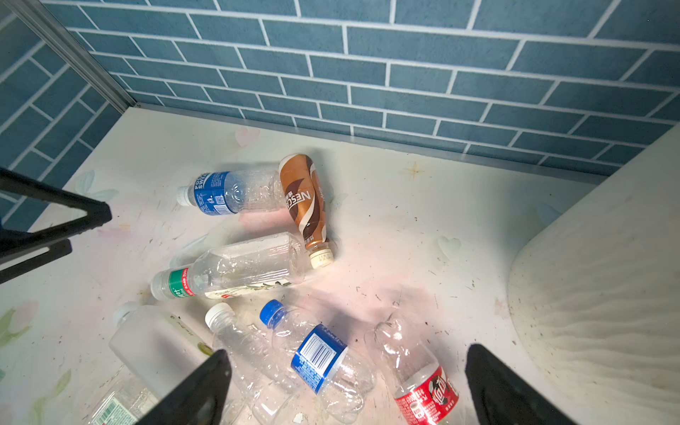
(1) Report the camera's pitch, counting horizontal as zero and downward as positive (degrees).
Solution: 62
